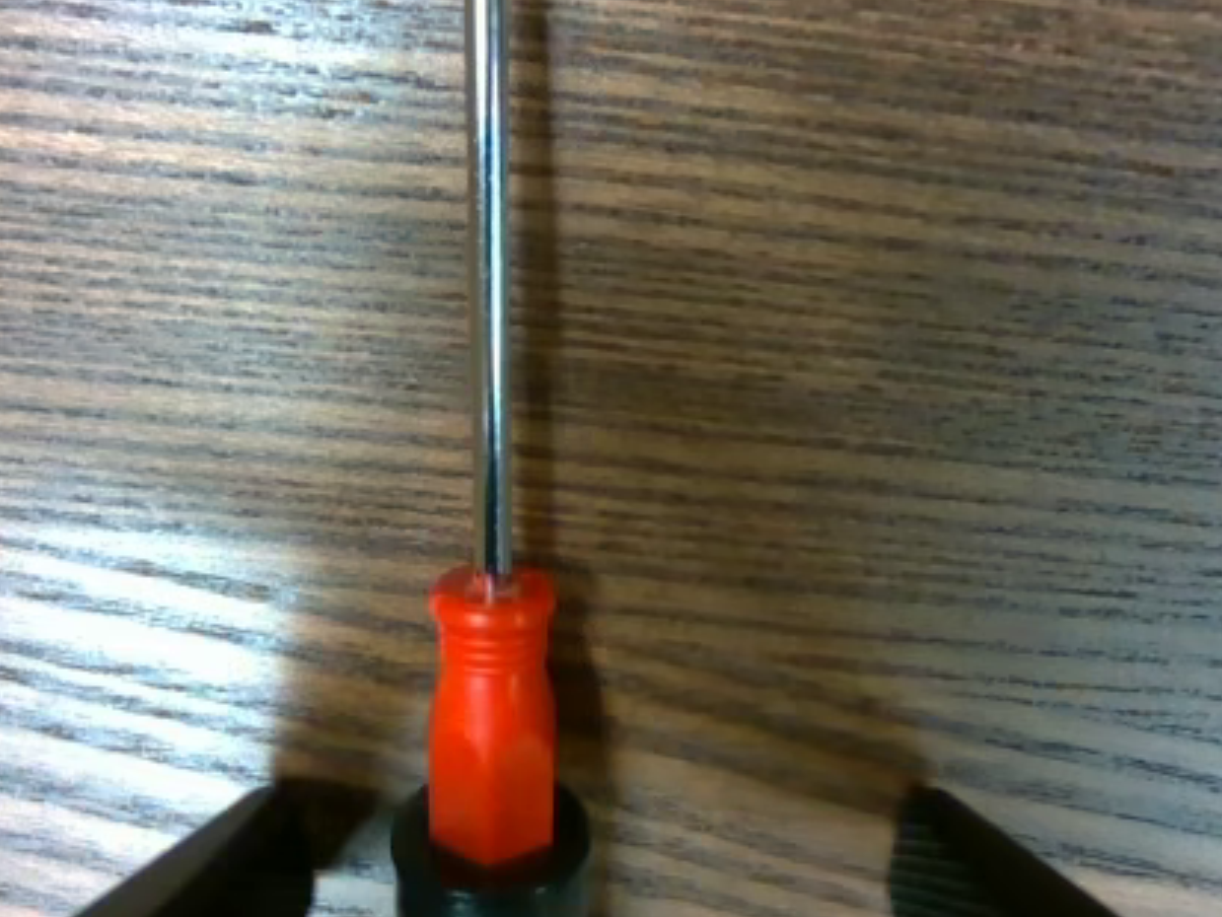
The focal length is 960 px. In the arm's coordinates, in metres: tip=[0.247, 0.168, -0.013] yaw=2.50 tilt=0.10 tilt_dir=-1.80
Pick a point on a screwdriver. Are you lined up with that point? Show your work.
Screwdriver: at (492, 841)
Going straight down, the gripper lands at: (597, 833)
Error right in the picture ≈ -0.009 m
Error up in the picture ≈ 0.010 m
Picture right, in the arm's axes = (cos(yaw), sin(yaw)) = (cos(2.50), sin(2.50)) = (-0.801, 0.598)
Picture up, in the arm's axes = (-sin(yaw), cos(yaw)) = (-0.598, -0.801)
Move = error right × picture right + error up × picture up = -0.009 × (-0.801, 0.598) + 0.010 × (-0.598, -0.801) = (0.001, -0.013) m
Goal = tip + move = (0.247, 0.168) + (0.001, -0.013) = (0.248, 0.155) m
Length of the move = √(0.001² + (-0.013)²) = 0.013 m
Lined up (within 0.02 m)? 0.013 < 0.02, so yes
